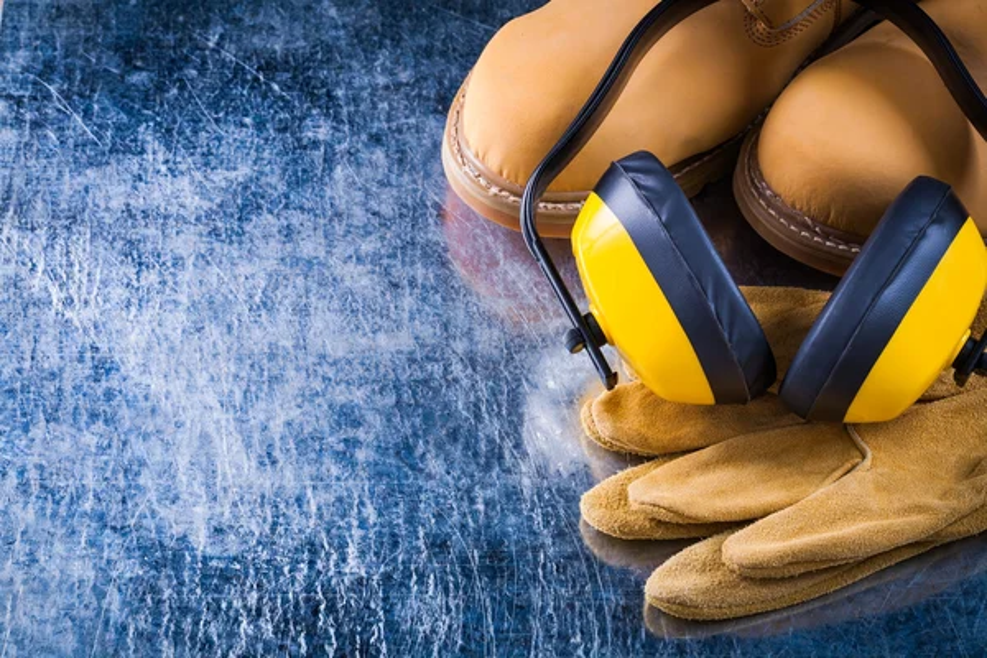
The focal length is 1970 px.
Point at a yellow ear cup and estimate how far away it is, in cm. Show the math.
Pixel: (665, 291)
Opposite edges: (602, 180), (731, 400)
Span in pixels = sqrt((731 - 602)**2 + (400 - 180)**2) = 255 px
Real span ~ 9.4 cm
Depth = focal length * real span / span in pixels = 1970 * 9.4 / 255 = 72.6 cm
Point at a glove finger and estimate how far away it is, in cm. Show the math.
Pixel: (741, 593)
Opposite edges: (645, 593), (935, 543)
Span in pixels = sqrt((935 - 645)**2 + (593 - 543)**2) = 294 px
Real span ~ 11.2 cm
Depth = focal length * real span / span in pixels = 1970 * 11.2 / 294 = 75.0 cm
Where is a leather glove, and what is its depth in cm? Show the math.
Pixel: (787, 486)
Opposite edges: (583, 512), (977, 469)
Span in pixels = sqrt((977 - 583)**2 + (512 - 469)**2) = 396 px
Real span ~ 15.3 cm
Depth = focal length * real span / span in pixels = 1970 * 15.3 / 396 = 76.1 cm
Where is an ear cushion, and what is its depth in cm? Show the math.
Pixel: (691, 277)
Opposite edges: (625, 158), (757, 395)
Span in pixels = sqrt((757 - 625)**2 + (395 - 158)**2) = 271 px
Real span ~ 9.9 cm
Depth = focal length * real span / span in pixels = 1970 * 9.9 / 271 = 72.0 cm
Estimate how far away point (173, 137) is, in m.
0.88
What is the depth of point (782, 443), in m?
0.78
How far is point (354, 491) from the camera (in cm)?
78.8
